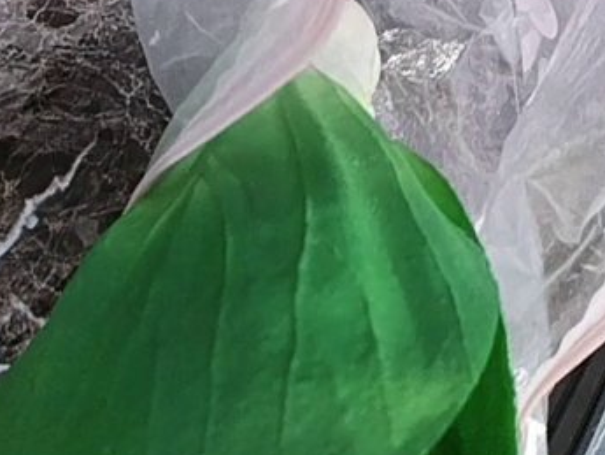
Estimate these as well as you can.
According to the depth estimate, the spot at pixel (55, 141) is 7.5 inches from the camera.
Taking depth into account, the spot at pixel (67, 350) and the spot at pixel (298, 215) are 1.6 inches apart.
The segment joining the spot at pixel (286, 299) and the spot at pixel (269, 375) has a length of 0.4 inches.
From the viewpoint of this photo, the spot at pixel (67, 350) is 3.3 inches away.
